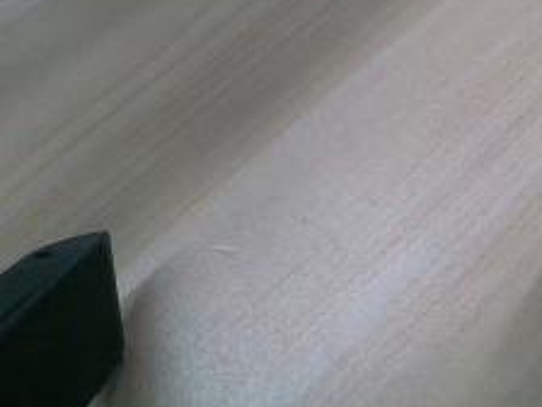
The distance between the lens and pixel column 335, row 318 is 9.3 centimeters.
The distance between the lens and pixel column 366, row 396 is 8.7 centimeters.
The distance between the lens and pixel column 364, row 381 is 8.8 centimeters.
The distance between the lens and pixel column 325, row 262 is 9.8 centimeters.
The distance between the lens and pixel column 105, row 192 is 11.0 centimeters.
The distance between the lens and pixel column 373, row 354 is 8.9 centimeters.
